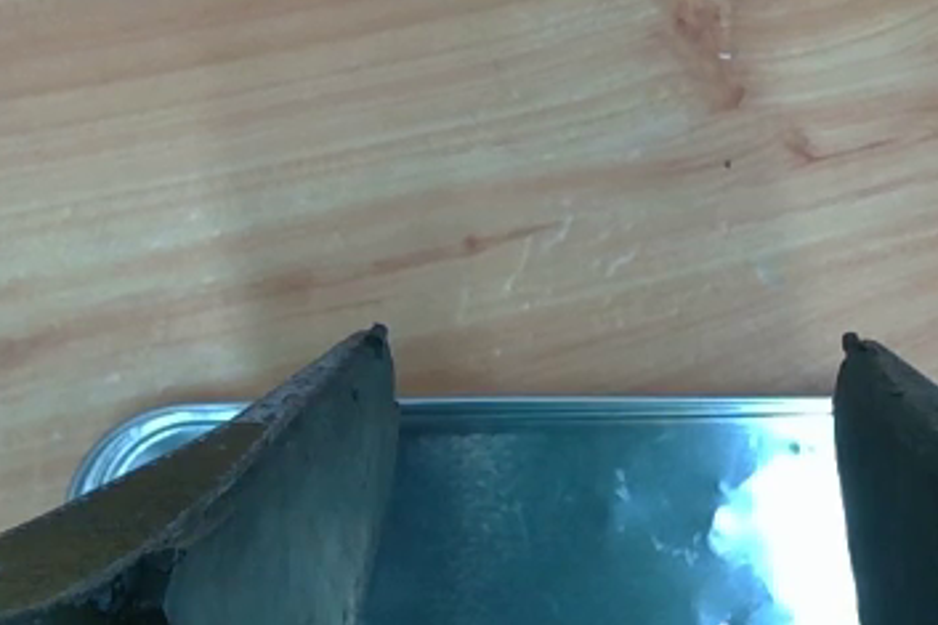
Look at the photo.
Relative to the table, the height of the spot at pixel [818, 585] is 0.0 in.
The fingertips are 3.7 in off the table.
